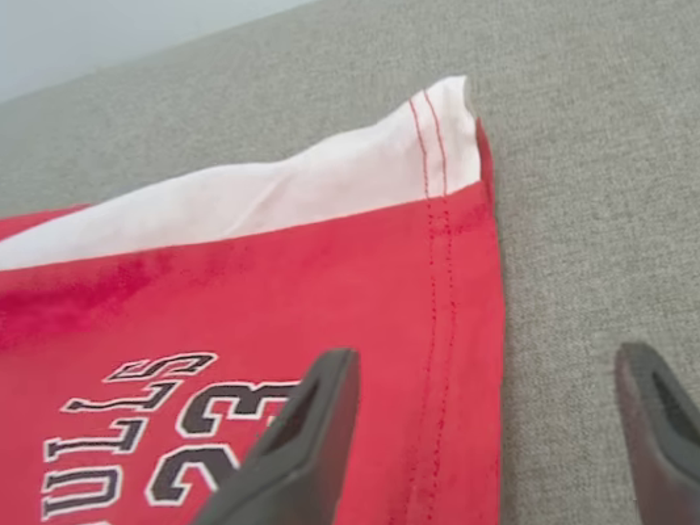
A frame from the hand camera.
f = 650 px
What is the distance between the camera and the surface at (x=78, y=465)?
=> roughly 199 mm
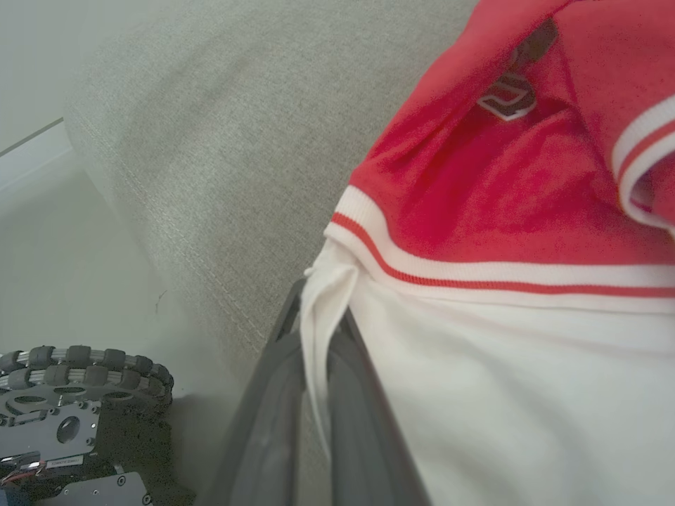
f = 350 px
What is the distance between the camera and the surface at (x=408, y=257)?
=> roughly 128 mm
